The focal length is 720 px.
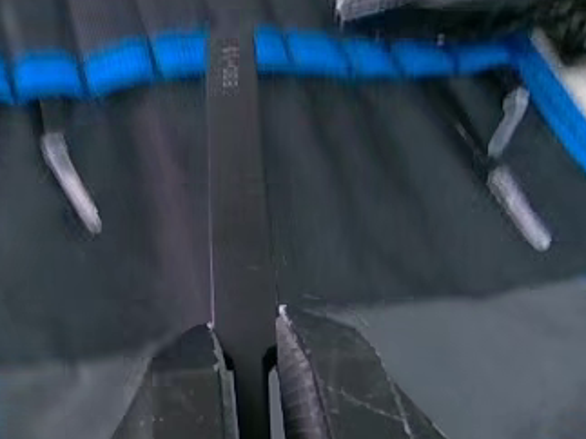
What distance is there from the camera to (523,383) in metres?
0.17

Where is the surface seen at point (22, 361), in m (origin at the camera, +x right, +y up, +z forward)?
(-0.057, -0.030, 0.144)

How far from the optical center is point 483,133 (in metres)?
0.22

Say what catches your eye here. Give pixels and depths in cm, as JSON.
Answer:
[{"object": "tweezers", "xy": [236, 178], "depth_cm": 12.1}]

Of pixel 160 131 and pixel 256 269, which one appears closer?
pixel 256 269

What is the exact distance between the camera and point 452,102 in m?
0.22

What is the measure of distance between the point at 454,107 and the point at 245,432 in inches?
6.07

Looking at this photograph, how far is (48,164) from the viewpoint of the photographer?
0.17 m

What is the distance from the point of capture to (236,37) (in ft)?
0.48

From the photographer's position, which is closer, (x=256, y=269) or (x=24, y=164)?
(x=256, y=269)

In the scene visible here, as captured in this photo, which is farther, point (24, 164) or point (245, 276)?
point (24, 164)

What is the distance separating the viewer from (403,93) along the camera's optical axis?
0.723 ft

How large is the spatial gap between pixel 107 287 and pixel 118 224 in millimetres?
18

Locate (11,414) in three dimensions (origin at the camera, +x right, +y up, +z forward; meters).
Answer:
(-0.057, -0.039, 0.136)

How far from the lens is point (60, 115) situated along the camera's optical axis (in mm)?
185

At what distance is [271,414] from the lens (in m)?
0.10

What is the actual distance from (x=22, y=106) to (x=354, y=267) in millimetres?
97

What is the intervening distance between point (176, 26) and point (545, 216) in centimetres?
11.6
